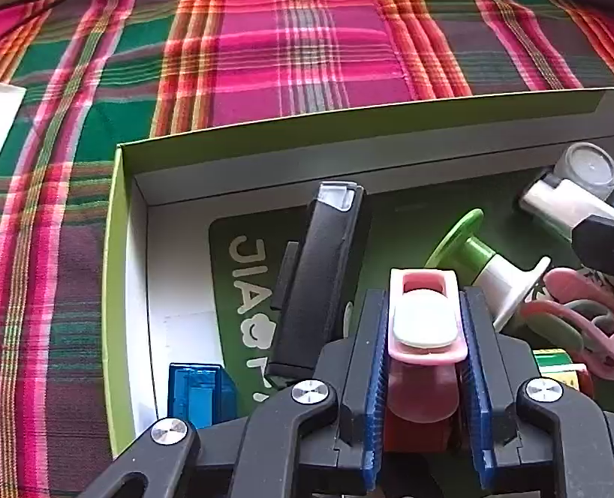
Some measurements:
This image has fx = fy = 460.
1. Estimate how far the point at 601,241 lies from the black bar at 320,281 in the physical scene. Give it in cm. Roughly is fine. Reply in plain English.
I'd say 9 cm.
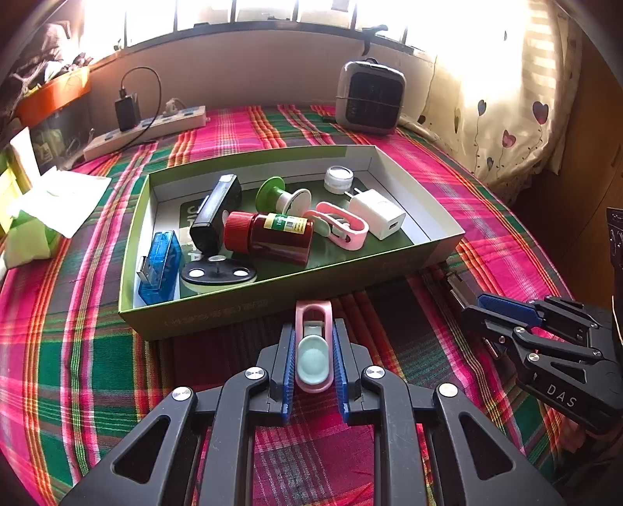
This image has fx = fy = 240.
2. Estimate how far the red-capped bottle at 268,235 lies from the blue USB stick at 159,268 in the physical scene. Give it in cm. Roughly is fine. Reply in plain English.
I'd say 7 cm.
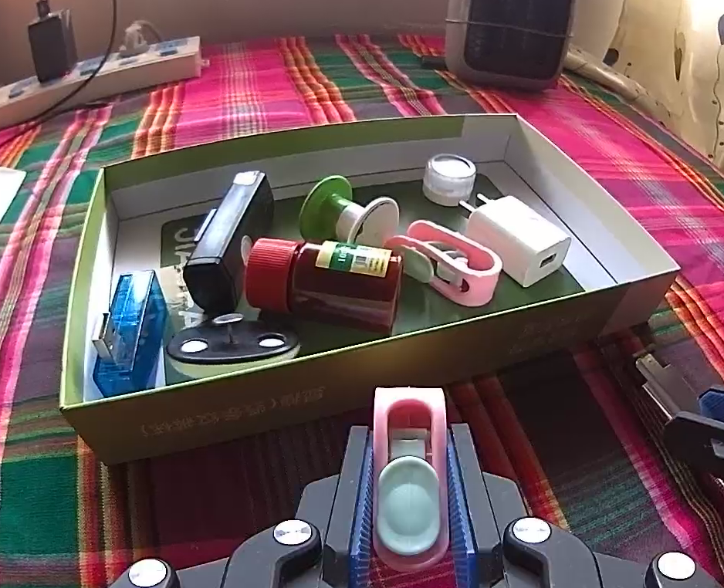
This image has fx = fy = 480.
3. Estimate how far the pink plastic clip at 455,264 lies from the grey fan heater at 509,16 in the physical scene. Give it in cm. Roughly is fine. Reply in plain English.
I'd say 31 cm.
